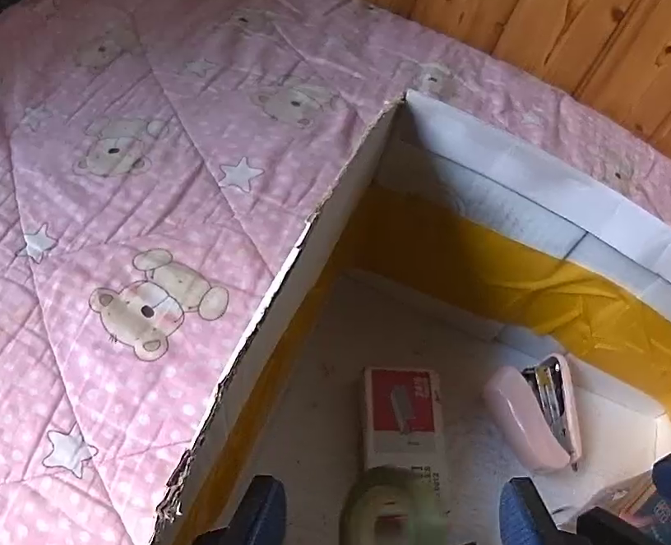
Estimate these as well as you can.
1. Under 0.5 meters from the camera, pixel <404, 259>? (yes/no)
yes
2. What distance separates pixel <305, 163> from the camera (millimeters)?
318 millimeters, roughly.
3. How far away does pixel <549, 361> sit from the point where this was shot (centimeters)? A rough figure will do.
About 24 centimeters from the camera.
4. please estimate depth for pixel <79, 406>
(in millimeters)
210 millimeters.
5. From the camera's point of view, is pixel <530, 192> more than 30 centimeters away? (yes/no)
no
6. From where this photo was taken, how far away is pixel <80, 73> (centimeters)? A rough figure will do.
Approximately 34 centimeters.
